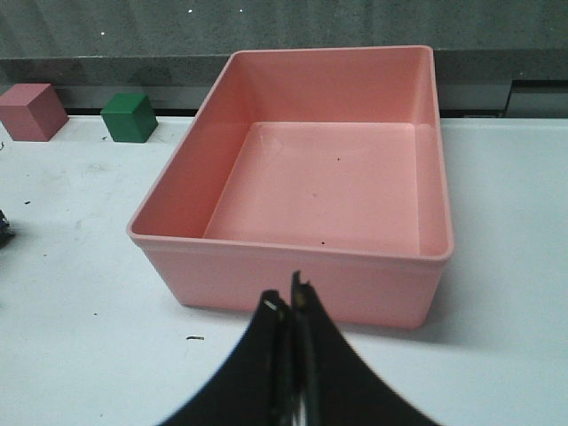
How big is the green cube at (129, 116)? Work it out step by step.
True size ~ 7.5 cm
Endpoints: (118, 93), (141, 142)
Size in pixels = sqrt((141 - 118)**2 + (142 - 93)**2) = 54 px
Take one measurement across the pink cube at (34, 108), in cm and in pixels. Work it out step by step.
True size ~ 8.2 cm
Endpoints: (34, 83), (34, 140)
Size in pixels = 140 - 83 = 57 px
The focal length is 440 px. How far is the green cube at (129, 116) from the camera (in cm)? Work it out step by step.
Distance = focal length * true size / size in pixels = 440 * 7.5 / 54 = 61.1 cm
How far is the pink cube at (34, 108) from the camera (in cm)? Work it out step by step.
Distance = focal length * true size / size in pixels = 440 * 8.2 / 57 = 63.3 cm
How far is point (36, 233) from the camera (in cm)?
50.0
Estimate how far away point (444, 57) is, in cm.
52.0
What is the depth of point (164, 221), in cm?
38.7
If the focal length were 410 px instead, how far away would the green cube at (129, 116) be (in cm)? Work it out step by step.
Distance = focal length * true size / size in pixels = 410 * 7.5 / 54 = 56.9 cm
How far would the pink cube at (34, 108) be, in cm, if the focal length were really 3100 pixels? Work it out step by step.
Distance = focal length * true size / size in pixels = 3100 * 8.2 / 57 = 446.0 cm
